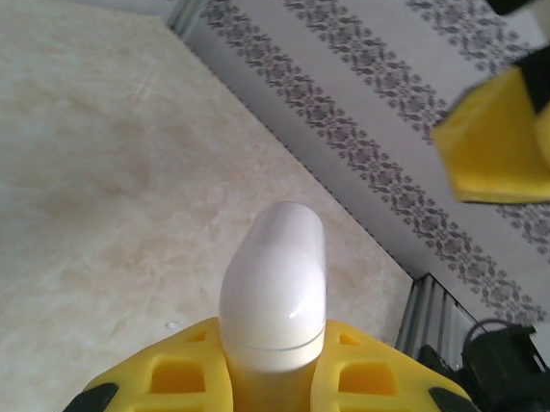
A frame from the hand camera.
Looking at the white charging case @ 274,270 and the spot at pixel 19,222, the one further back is the spot at pixel 19,222.
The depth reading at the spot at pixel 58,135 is 38.8 cm.
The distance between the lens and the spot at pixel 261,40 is 75.1 cm.
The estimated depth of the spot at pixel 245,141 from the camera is 63.0 cm.
